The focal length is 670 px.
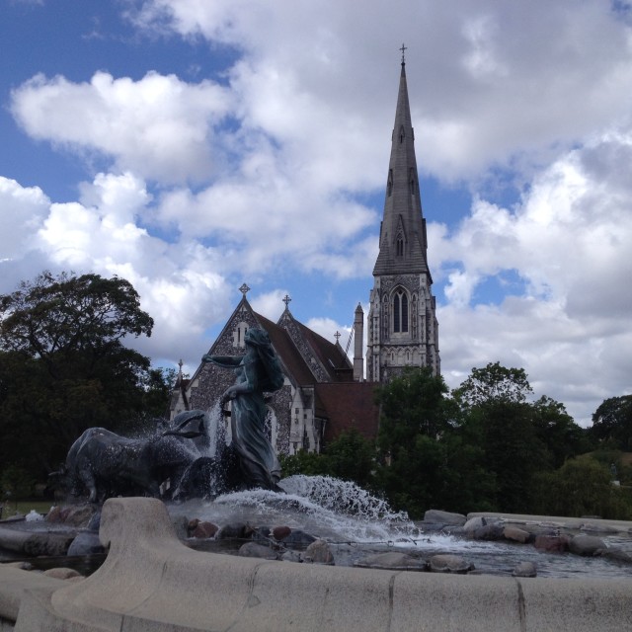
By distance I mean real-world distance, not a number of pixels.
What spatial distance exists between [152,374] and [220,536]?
105 ft

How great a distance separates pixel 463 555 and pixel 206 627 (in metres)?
4.42

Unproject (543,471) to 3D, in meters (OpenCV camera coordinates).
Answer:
(9.64, 6.59, 28.47)

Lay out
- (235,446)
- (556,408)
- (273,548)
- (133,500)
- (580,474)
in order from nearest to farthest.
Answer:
(133,500), (273,548), (235,446), (580,474), (556,408)

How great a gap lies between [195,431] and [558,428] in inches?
1462

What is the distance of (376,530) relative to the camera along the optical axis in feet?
30.1

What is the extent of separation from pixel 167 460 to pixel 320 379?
30.9 meters

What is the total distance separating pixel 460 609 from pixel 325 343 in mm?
47252

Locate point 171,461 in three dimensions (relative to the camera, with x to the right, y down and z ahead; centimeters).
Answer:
(-245, 246, 1137)

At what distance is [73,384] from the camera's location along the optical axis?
32.9 metres

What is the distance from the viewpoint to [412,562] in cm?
544

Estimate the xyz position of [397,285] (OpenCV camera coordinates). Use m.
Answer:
(6.79, -2.51, 56.03)

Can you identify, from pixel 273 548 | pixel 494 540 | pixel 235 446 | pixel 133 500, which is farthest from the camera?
pixel 235 446

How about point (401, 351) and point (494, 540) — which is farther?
point (401, 351)

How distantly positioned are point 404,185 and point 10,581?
57.7 meters

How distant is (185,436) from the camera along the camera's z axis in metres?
11.6

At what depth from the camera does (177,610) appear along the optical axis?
342 centimetres

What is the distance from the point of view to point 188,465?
11.4 m

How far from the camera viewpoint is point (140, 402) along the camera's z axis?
120ft

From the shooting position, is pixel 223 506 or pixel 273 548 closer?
pixel 273 548

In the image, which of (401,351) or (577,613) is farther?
(401,351)

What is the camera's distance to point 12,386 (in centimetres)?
3394

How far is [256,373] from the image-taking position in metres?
12.1
